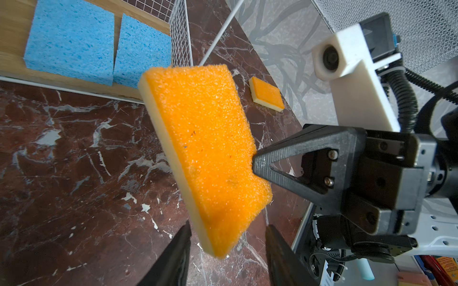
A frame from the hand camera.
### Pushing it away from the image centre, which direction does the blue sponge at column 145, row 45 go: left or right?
Left.

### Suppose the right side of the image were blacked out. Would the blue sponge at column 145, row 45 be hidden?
No.

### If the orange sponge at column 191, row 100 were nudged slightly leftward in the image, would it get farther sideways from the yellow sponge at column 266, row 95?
Yes.

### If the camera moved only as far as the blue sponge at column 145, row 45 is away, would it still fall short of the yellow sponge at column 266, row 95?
Yes.

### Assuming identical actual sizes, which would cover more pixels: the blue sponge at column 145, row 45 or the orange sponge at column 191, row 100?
The orange sponge.

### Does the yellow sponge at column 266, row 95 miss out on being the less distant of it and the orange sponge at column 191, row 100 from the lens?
Yes.

